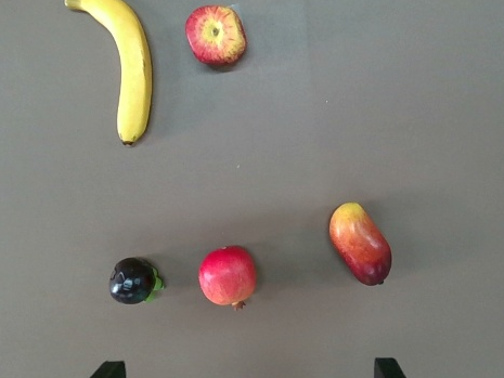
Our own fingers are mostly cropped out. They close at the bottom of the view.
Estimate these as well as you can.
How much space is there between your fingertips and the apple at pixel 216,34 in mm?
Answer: 423 mm.
